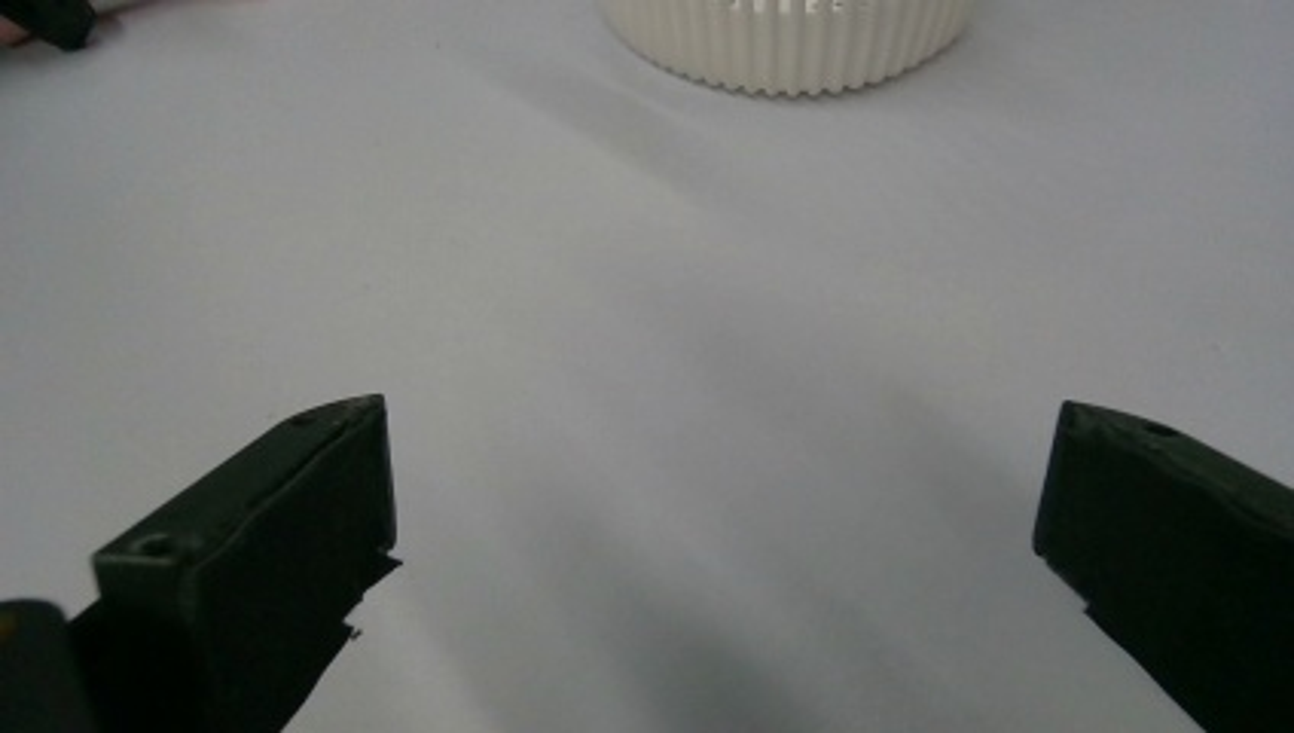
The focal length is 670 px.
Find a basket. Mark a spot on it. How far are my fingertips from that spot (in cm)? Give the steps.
Where the fingertips would meet: pixel (698, 404), depth ≈ 11.2 cm
Basket: pixel (785, 41), depth ≈ 20.8 cm
Ahead = object depth − fingertip depth = 20.8 − 11.2 = 9.6 cm
Right of the fingertips ≈ 3.5 cm
Down from the fingertips ≈ -10.9 cm
Total distance = √(ahead² + right² + down²) = √(9.6² + 3.5² + (-10.9)²) = 14.9 cm
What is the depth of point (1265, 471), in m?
0.14
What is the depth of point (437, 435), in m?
0.17
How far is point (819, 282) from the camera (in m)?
0.18
